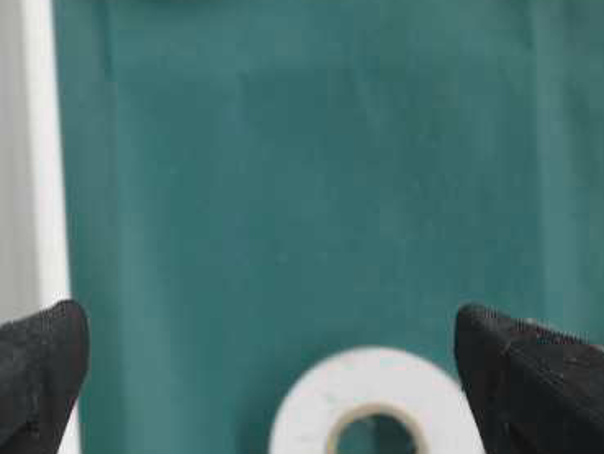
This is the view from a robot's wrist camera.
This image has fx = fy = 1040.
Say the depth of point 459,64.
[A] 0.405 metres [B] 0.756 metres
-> [A] 0.405 metres
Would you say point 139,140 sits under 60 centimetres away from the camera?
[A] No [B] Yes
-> [B] Yes
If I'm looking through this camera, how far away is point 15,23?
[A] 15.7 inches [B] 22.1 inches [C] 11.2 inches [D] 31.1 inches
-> [A] 15.7 inches
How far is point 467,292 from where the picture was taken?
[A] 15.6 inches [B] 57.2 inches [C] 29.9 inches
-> [A] 15.6 inches
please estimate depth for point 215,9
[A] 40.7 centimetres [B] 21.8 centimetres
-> [A] 40.7 centimetres
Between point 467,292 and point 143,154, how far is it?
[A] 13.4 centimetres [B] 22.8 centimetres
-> [A] 13.4 centimetres
